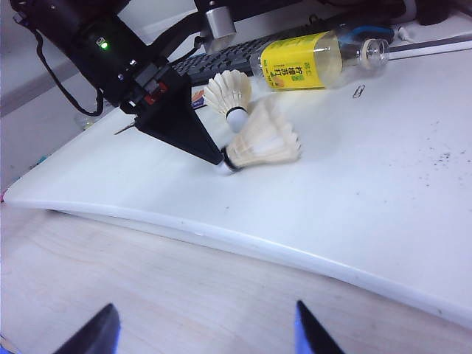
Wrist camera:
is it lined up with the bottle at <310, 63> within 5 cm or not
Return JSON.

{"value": false}

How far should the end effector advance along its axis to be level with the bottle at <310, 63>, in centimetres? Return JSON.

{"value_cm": 34.5}

